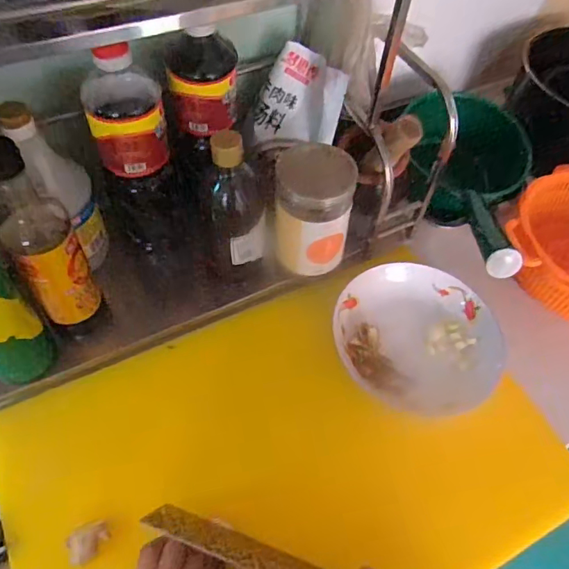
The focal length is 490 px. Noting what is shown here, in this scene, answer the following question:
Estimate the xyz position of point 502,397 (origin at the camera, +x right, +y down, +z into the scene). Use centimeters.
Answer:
(24.5, 12.7, 56.0)

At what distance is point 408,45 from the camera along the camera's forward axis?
58.8cm

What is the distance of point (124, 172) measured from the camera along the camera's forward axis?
1.655ft

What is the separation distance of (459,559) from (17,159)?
2.018 ft

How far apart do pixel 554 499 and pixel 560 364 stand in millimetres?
223

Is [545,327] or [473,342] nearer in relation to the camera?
[473,342]

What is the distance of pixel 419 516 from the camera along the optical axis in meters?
0.60

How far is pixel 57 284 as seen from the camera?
18.76 inches

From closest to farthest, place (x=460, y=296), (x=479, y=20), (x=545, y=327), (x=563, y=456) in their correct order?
(x=563, y=456), (x=460, y=296), (x=545, y=327), (x=479, y=20)

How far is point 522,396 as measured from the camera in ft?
1.80

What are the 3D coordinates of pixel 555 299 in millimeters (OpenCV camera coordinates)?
(333, 18, 612)

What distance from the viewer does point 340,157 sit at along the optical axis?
518 mm

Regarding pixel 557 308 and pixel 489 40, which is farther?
pixel 489 40

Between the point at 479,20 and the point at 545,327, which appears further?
the point at 479,20

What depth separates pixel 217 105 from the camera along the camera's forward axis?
0.52 metres

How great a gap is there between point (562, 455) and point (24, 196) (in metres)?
0.58

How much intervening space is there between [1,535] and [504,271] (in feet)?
1.83

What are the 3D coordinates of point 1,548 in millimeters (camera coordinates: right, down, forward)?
(-265, 247, 463)

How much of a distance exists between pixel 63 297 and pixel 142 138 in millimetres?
175

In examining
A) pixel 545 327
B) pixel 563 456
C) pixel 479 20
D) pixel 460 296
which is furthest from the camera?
pixel 479 20

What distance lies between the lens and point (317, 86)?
607 mm

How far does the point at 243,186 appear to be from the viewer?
51.6cm

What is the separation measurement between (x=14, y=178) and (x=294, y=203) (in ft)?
0.85
